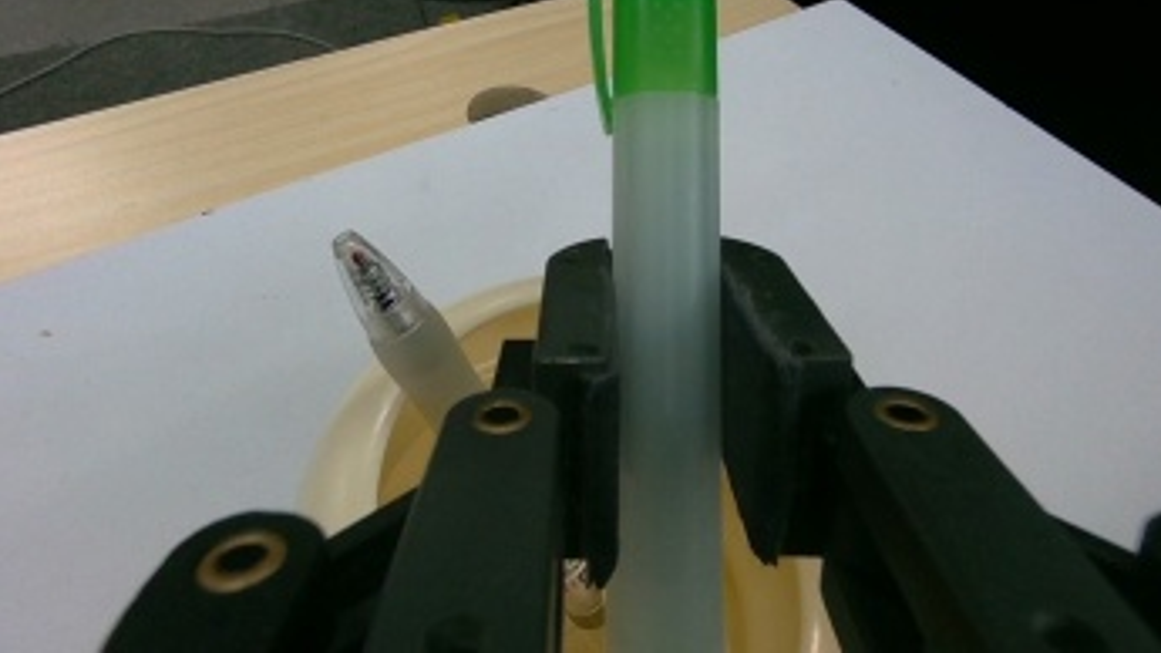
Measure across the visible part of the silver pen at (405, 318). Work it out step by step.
Real size ≈ 1.0 cm
Edge pixels: (371, 346), (426, 302)
Size in pixels = sqrt((426 - 371)^2 + (346 - 302)^2) = 70 px
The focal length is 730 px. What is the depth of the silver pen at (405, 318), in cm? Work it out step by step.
Depth = focal length * real size / size in pixels = 730 * 1.0 / 70 = 10.4 cm
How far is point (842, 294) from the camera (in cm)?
29.5
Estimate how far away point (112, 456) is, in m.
0.200
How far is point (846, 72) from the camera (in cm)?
41.0
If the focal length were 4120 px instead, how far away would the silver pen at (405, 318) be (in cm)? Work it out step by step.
Depth = focal length * real size / size in pixels = 4120 * 1.0 / 70 = 58.9 cm
